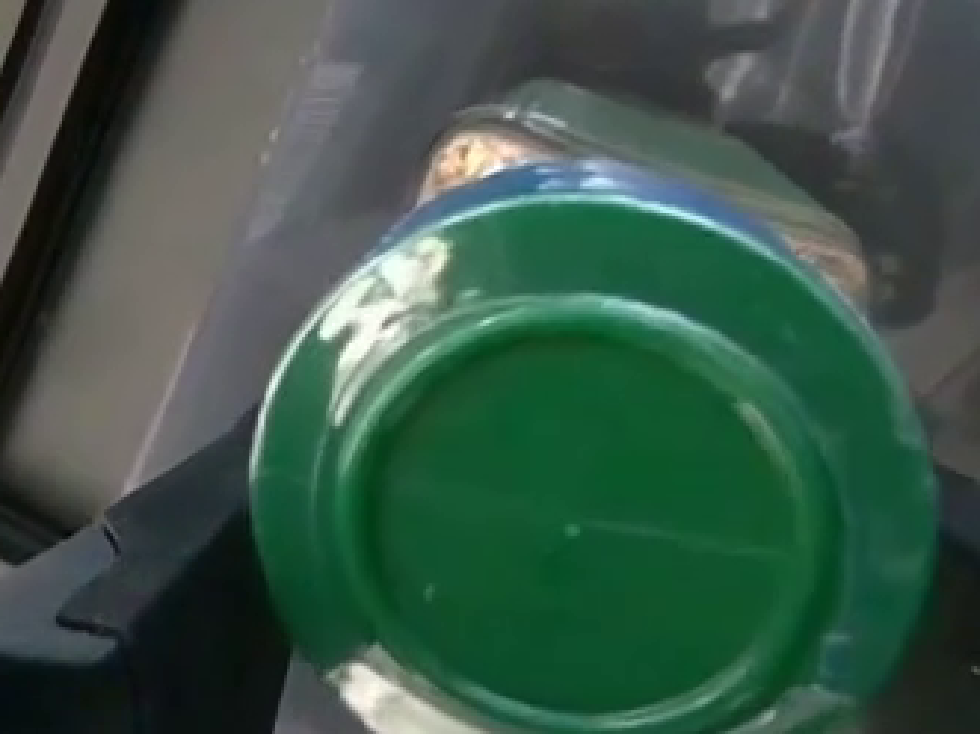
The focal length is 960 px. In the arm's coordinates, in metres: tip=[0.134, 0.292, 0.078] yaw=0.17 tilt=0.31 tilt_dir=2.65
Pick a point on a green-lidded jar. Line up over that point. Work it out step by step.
Green-lidded jar: pixel (590, 516)
Going straight down, the gripper lands at: (532, 448)
Gap right in the image ≈ 0.011 m
Gap up in the image ≈ 0.009 m (measured in the arm's xy plane; from this camera angle, the point appears below the landing spot)
Image right, in the arm's axes = (cos(yaw), sin(yaw)) = (cos(0.17), sin(0.17)) = (0.986, 0.169)
Image up, in the arm's axes = (-sin(yaw), cos(yaw)) = (-0.169, 0.986)
Move = gap right · image right + gap up · image up = 0.011 · (0.986, 0.169) + 0.009 · (-0.169, 0.986) = (0.009, 0.011) m
New position = tip + move = (0.134, 0.292) + (0.009, 0.011) = (0.143, 0.303) m
Length of the move = √(0.009² + 0.011²) = 0.014 m
Lined up before moving (within 0.02 m)? 0.014 < 0.02, so yes
